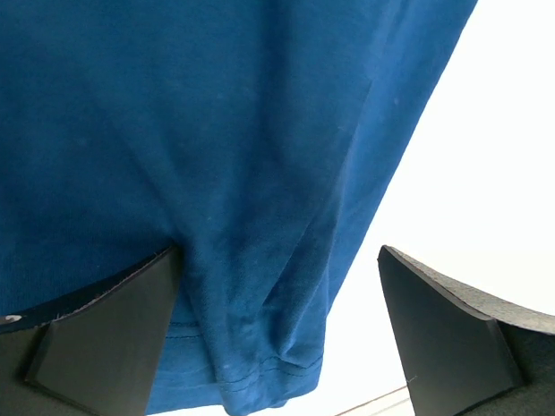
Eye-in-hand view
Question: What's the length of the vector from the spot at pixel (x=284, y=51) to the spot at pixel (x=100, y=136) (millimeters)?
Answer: about 69 mm

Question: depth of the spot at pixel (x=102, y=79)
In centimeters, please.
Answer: about 11.0 cm

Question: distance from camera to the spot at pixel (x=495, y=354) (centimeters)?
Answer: about 6.7 cm

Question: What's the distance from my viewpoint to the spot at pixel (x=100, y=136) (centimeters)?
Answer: about 11.7 cm

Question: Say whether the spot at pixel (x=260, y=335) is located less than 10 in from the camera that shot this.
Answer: yes

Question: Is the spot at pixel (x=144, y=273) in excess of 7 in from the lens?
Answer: no

